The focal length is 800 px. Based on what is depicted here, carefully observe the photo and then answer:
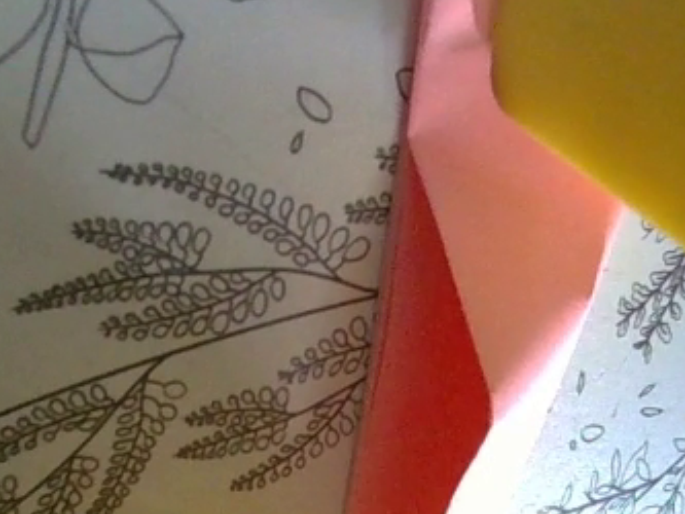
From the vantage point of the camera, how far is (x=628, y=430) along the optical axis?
12.3cm

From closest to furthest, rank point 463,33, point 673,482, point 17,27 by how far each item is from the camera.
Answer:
point 17,27
point 463,33
point 673,482

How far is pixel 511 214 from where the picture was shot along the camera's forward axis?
95 millimetres

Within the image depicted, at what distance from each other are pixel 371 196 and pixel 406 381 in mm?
22

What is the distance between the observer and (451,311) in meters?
0.093

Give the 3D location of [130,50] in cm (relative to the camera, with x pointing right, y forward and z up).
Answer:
(-1.8, 6.9, 1.7)

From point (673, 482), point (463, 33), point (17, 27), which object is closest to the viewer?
point (17, 27)

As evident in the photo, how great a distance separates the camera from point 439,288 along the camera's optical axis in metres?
0.091

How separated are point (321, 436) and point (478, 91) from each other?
0.042 m

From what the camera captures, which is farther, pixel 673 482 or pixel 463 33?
pixel 673 482

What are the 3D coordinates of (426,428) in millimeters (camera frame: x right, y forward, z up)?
(10, 93, -20)

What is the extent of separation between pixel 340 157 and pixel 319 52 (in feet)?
0.034

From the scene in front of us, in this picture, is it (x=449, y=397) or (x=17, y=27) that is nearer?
(x=17, y=27)

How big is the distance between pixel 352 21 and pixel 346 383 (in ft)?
0.125

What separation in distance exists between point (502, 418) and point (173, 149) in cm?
5.7

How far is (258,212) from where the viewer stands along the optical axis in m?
0.079

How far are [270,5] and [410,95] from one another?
0.73 inches

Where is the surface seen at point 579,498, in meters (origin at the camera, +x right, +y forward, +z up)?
(0.036, 0.119, -0.037)

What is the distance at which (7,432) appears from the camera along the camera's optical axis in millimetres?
69

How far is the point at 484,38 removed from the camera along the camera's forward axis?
0.086m

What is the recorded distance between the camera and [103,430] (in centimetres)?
7.4

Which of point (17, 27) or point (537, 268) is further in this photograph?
point (537, 268)

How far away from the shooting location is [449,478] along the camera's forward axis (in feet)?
0.313
